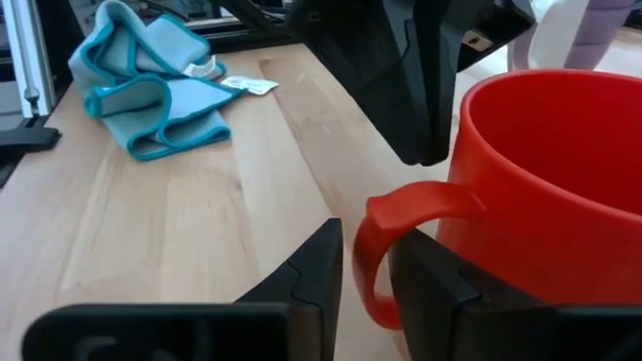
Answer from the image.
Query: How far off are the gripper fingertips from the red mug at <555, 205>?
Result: roughly 0.052m
